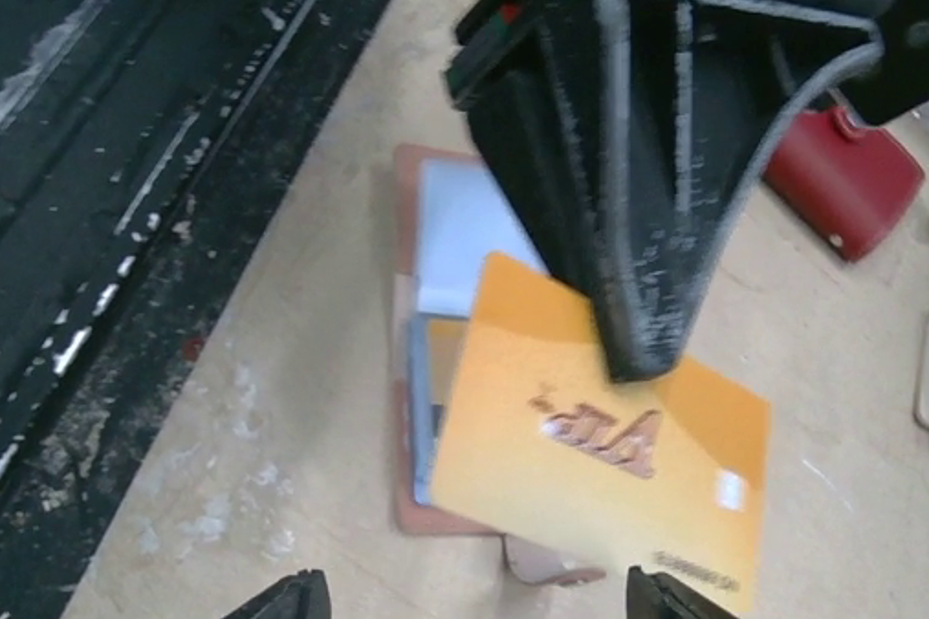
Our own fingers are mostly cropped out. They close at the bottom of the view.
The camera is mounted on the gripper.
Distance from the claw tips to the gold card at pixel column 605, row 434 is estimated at 0.047 metres.
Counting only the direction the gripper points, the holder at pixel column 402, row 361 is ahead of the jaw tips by 0.160 metres.
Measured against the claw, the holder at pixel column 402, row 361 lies left.
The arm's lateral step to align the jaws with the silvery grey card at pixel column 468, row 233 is 0.003 metres left.
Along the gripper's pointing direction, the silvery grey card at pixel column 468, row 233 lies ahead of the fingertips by 0.196 metres.
